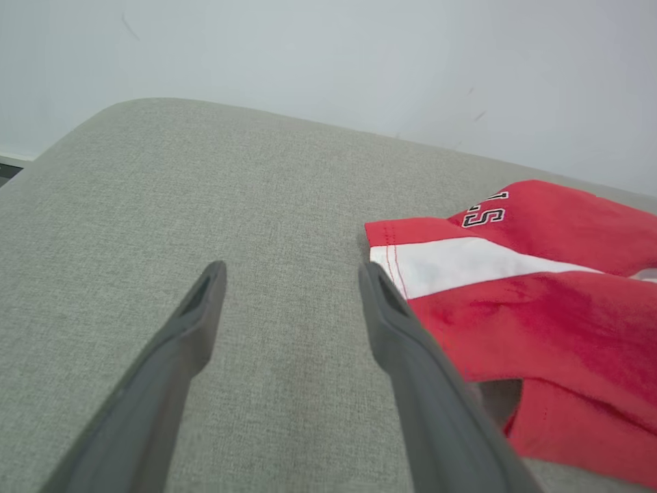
Input: What's the camera's distance to the spot at x=609, y=219?
Output: ~8.8 in
Input: Need depth of the spot at x=575, y=141 from the camera.
Output: ~22.8 in
Input: Depth estimate for the spot at x=269, y=229, please.
Output: ~8.9 in
Input: Depth-wise, which is further back, the spot at x=150, y=224 or the spot at x=522, y=432?
Output: The spot at x=150, y=224
Input: Tell me the distance from the camera to the spot at x=319, y=111.
Output: ~21.3 in
